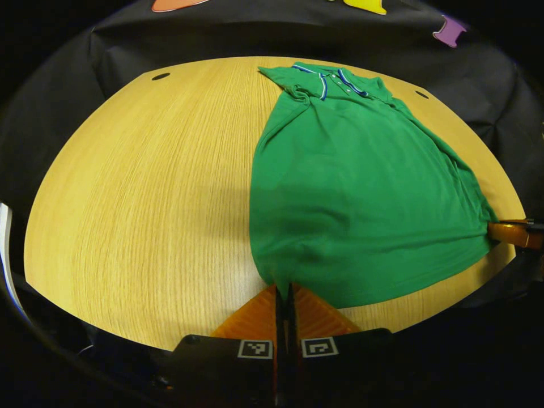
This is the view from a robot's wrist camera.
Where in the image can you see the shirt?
column 356, row 192

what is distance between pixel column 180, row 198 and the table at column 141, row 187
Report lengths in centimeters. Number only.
5.4

